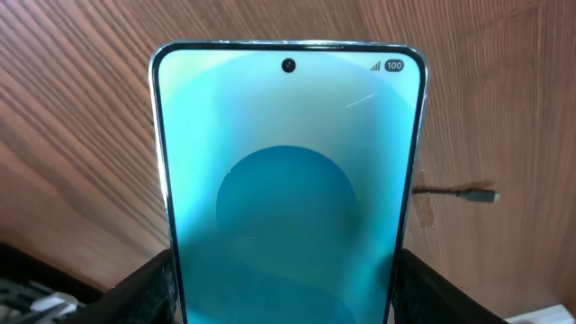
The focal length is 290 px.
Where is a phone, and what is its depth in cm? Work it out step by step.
Pixel: (289, 116)
Edges: (160, 182), (409, 182)
Size in pixels = 409 - 160 = 249 px
Actual size: about 7.0 cm
Distance from the camera = focal length * actual size / size in pixels = 290 * 7.0 / 249 = 8.2 cm
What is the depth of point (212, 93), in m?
0.074
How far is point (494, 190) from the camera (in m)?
0.285
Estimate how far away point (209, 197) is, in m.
0.083
